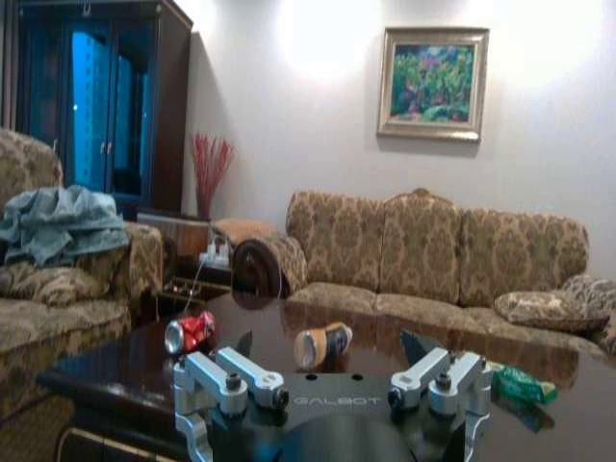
How far does the can at (x=191, y=333) sit from the spot at (x=81, y=161)?
Answer:
About 281 cm apart.
For this image, determine the depth of the can at (x=191, y=333).
Answer:
I'd estimate 74 cm.
Taking 600 cm as the threshold, is the spot at (x=130, y=40) beyond it from the camera? (yes/no)
Answer:
no
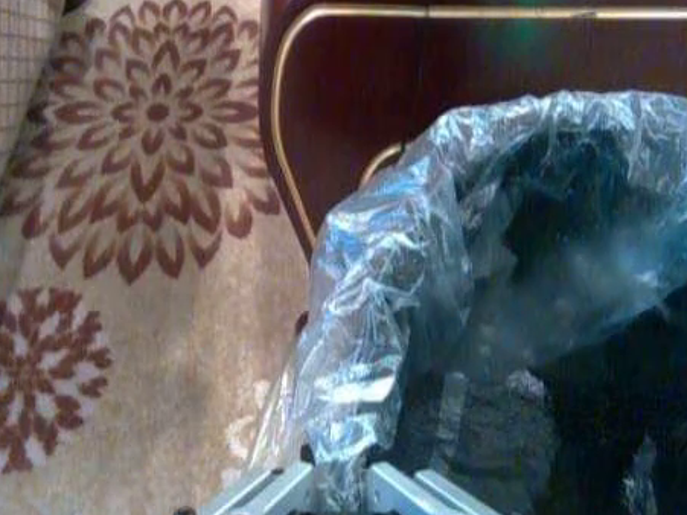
How far does the spot at (x=73, y=175) sit from the spot at (x=79, y=195)?
Answer:
About 4 cm apart.
For this image, determine the depth of the spot at (x=79, y=195).
Answer:
I'd estimate 79 cm.
Taking 20 cm as the threshold, is the spot at (x=54, y=451) beyond it from the camera? (yes/no)
Answer:
yes
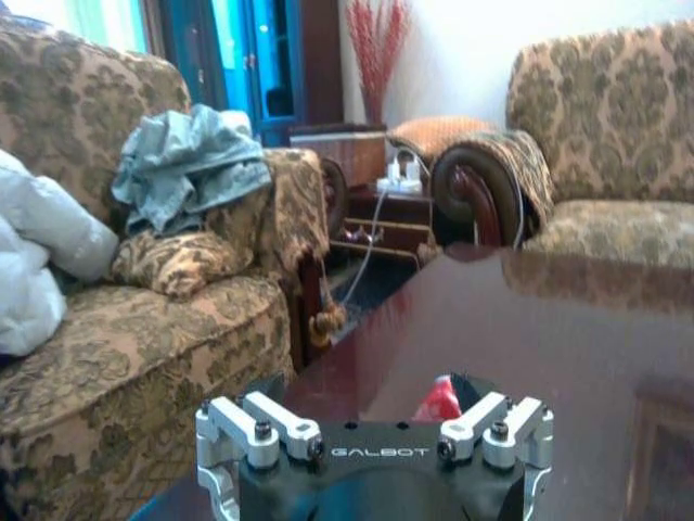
How far does the can at (x=438, y=398) sit from the tabletop at (x=522, y=326)?
Answer:
About 27 cm apart.
For this image, determine the depth of the can at (x=438, y=398).
Answer:
I'd estimate 27 cm.
Taking 70 cm as the threshold, is the tabletop at (x=522, y=326) beyond it from the camera? (yes/no)
Answer:
no
